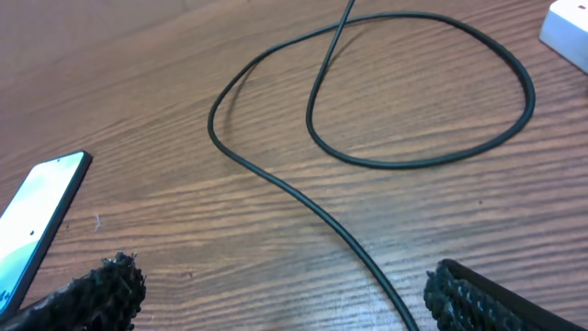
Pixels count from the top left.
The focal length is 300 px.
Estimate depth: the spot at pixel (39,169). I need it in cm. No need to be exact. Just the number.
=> 32
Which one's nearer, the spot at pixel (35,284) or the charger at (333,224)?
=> charger at (333,224)
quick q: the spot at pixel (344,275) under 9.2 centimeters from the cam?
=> no
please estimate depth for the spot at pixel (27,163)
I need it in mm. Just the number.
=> 351
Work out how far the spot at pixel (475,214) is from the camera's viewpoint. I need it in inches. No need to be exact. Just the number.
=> 6
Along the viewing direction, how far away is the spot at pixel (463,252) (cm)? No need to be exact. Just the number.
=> 15
